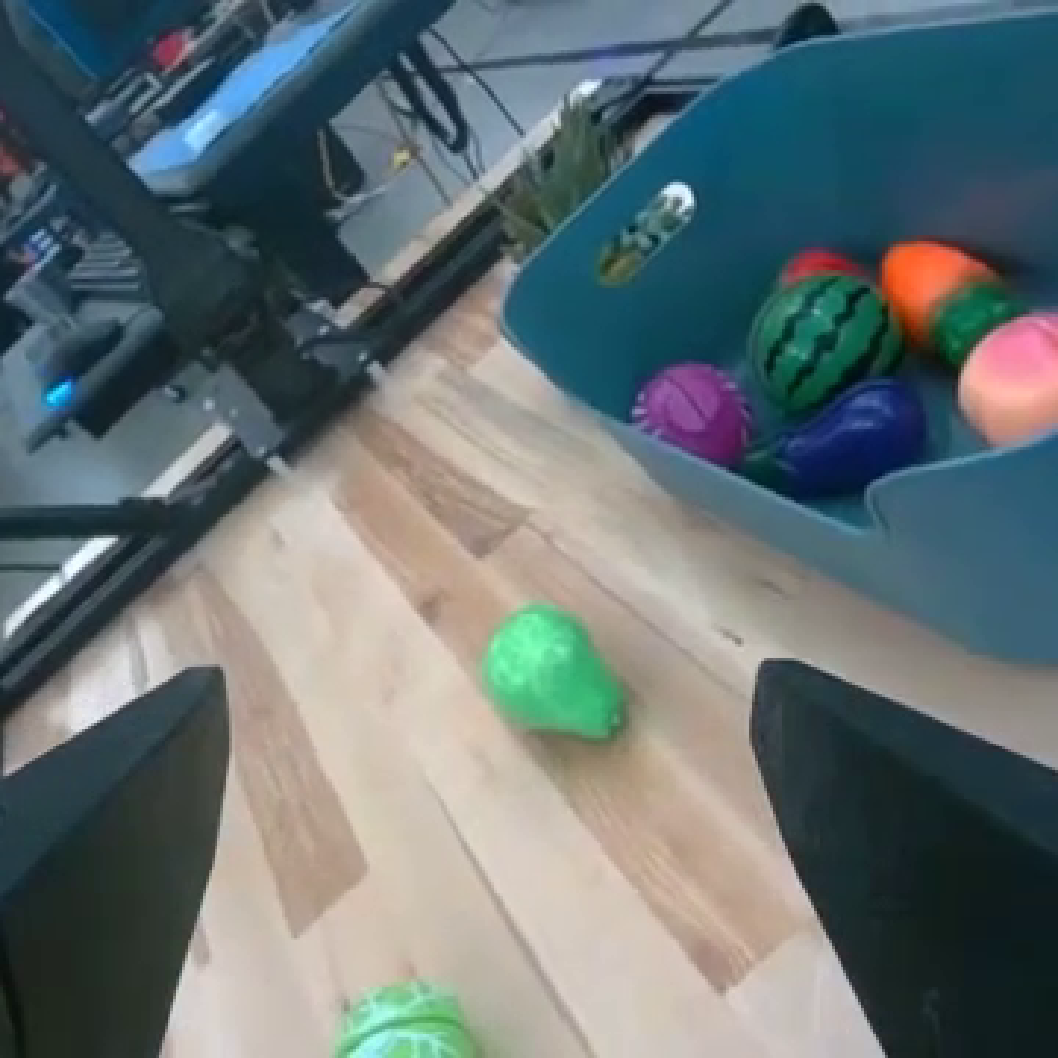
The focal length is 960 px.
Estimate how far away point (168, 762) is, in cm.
8.5
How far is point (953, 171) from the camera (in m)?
0.392
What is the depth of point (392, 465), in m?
0.644
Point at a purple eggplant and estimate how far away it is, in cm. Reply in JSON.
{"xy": [859, 439], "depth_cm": 37.2}
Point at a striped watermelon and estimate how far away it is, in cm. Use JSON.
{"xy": [827, 336], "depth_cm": 39.0}
